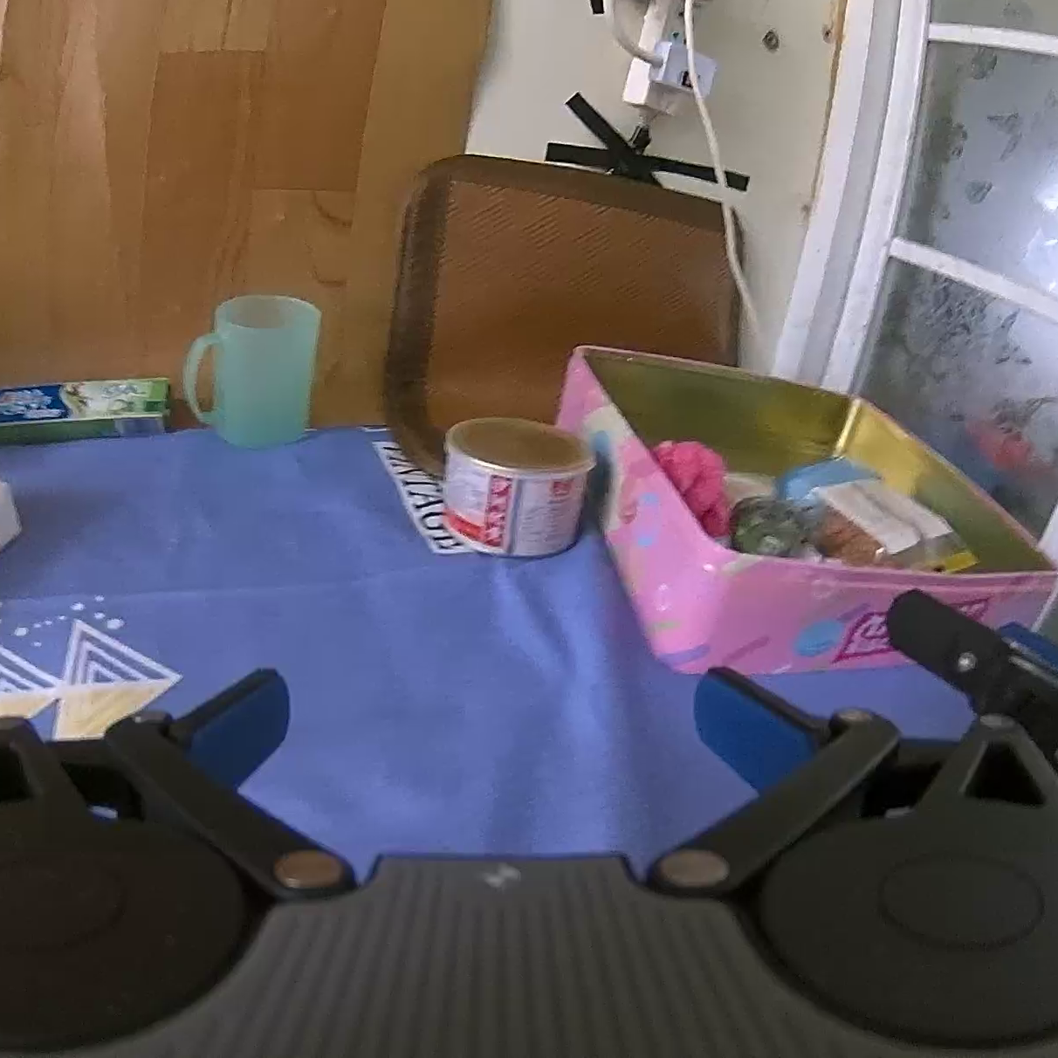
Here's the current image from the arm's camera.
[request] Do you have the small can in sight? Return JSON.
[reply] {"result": true}
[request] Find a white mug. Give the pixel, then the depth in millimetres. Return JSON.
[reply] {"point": null, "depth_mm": null}
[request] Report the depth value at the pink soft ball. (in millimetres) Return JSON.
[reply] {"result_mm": 365}
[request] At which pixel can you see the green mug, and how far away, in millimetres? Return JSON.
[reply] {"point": [254, 369], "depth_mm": 423}
